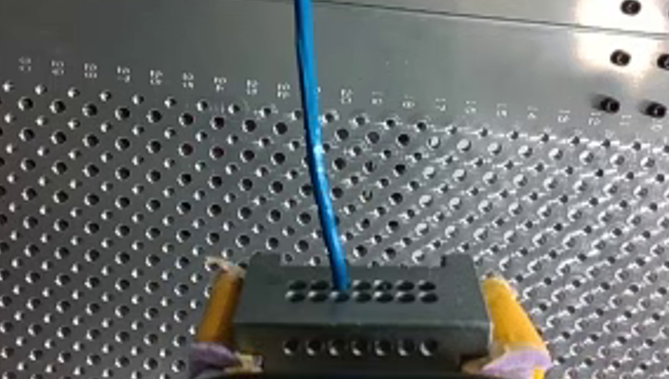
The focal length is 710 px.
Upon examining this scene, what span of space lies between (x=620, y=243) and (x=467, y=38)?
175mm

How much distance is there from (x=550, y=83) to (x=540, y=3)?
50 mm

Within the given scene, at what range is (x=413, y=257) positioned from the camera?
18.97 inches

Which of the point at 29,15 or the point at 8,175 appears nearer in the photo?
the point at 29,15

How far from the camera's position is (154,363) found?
0.514m

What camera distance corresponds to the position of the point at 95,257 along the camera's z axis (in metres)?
0.488

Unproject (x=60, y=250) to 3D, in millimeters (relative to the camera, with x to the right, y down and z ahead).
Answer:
(-185, 41, 485)

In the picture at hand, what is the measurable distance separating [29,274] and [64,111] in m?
0.119

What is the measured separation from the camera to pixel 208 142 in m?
0.459

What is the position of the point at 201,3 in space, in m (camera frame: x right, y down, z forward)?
(-0.080, -0.113, 0.433)

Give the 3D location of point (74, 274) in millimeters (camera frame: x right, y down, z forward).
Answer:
(-177, 58, 490)

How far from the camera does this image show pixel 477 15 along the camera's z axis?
1.418ft

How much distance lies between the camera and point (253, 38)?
0.439m

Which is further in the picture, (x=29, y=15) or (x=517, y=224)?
(x=517, y=224)

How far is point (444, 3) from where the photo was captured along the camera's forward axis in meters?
0.430

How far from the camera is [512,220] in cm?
47.1

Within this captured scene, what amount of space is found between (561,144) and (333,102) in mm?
150

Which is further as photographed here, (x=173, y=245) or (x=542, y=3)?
(x=173, y=245)

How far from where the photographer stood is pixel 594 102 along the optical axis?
446 millimetres

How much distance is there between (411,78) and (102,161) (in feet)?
0.675
